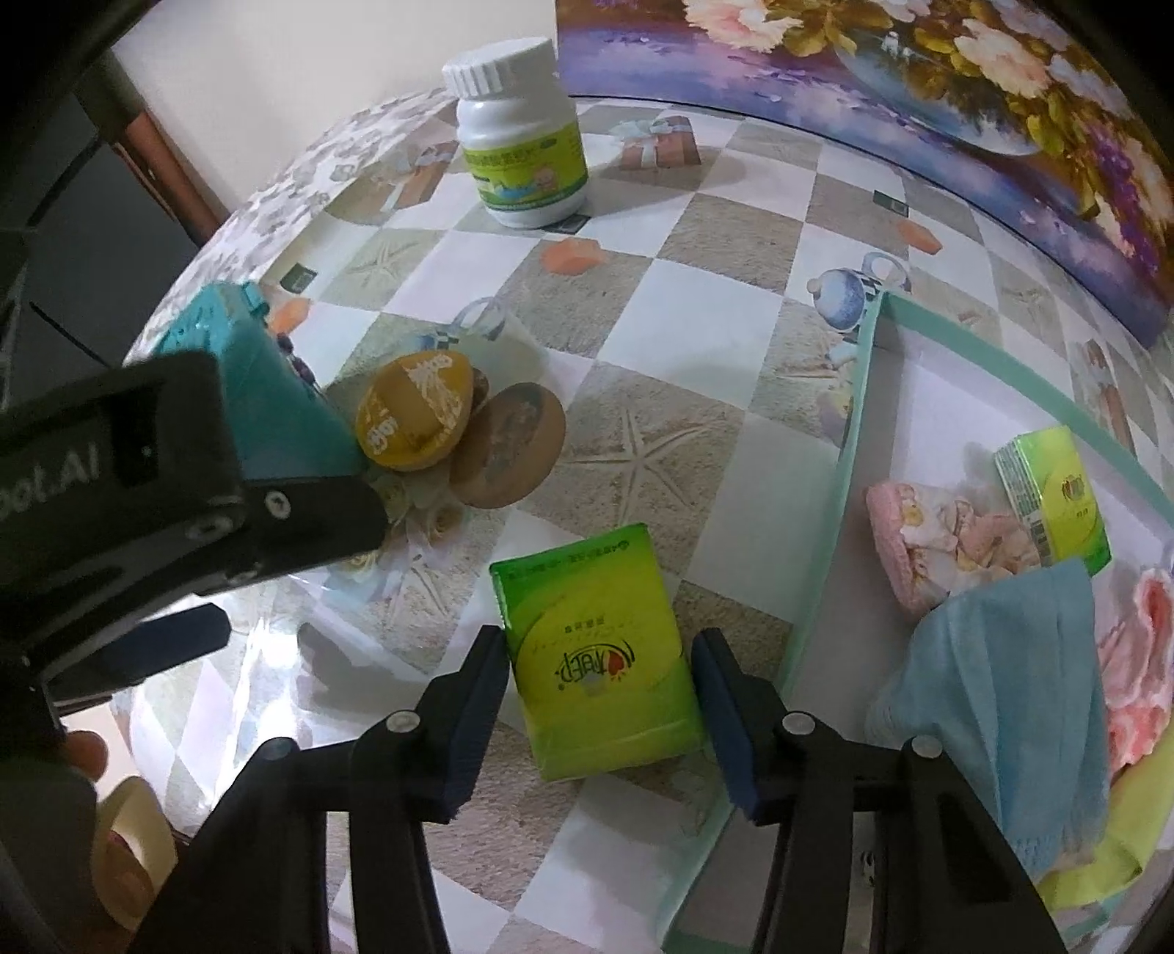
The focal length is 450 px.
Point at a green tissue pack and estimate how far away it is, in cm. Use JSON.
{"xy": [599, 654], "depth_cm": 11.2}
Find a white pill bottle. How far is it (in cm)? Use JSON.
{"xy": [518, 155], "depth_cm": 15.4}
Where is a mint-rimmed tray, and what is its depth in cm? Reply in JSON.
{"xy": [844, 478], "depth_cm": 11.5}
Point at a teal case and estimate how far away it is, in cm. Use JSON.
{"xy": [243, 368], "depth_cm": 9.4}
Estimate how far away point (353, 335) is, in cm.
19.7
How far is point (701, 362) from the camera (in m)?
0.164
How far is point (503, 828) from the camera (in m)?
0.122
